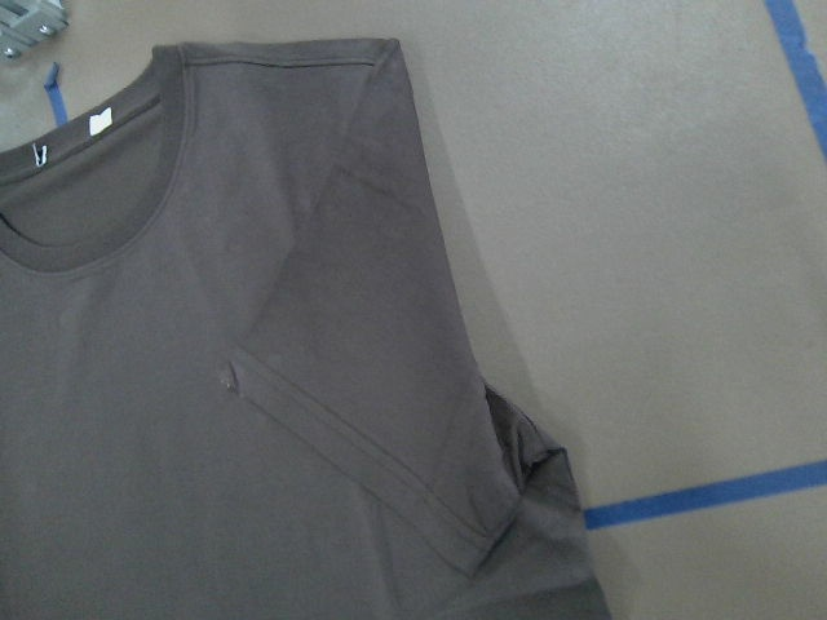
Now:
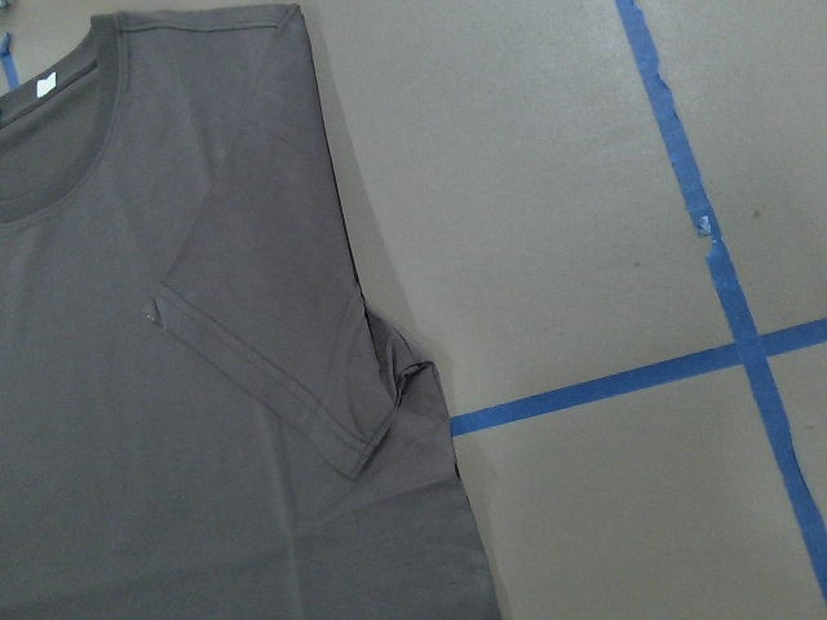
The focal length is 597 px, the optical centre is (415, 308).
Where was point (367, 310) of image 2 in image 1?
[487, 389]
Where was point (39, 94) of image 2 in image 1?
[92, 132]
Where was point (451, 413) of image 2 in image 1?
[584, 505]
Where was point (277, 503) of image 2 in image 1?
[378, 597]
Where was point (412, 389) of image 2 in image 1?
[539, 477]
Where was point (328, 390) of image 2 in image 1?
[438, 474]
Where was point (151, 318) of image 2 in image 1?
[227, 384]
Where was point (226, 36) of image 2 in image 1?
[311, 73]
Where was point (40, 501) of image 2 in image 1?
[100, 582]
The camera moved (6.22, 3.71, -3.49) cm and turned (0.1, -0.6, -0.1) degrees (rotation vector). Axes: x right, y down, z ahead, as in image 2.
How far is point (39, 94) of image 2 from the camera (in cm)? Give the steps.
Match in image 1: (92, 132)
Lens distortion: small
Corrected for the turn = (92, 132) rotated by (-0.1, 0.6, 0.1) degrees = (101, 134)
Shift in x = 101 - 39 = 62 px
Pixels from centre = 101 - 415 = -314 px
Depth = (focal length * move right - pixels from centre * move ahead) / shift = (597 * 6.22 - (-314) * (-3.49)) / 62 = (3713.34 - 1095.86) / 62 = 2617.48 / 62 = 42.2 cm
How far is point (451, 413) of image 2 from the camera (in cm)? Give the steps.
Match in image 1: (584, 505)
Lens distortion: small
Corrected for the turn = (584, 505) rotated by (-0.1, 0.6, 0.1) degrees = (591, 507)
Shift in x = 591 - 451 = 140 px
Pixels from centre = 591 - 415 = 176 px
Depth = (focal length * move right - pixels from centre * move ahead) / shift = (597 * 6.22 - 176 * (-3.49)) / 140 = (3713.34 - (-614.24)) / 140 = 4327.58 / 140 = 30.9 cm
